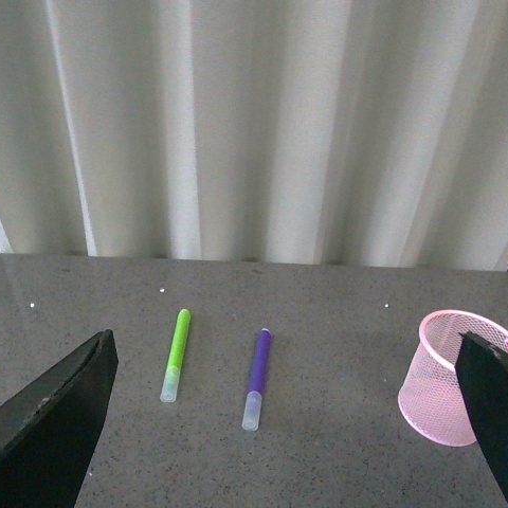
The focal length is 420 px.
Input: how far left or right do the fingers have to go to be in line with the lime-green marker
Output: Left: 0.085 meters
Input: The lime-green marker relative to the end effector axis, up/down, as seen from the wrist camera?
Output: Down: 0.256 meters
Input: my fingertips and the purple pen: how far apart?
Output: Around 0.364 meters
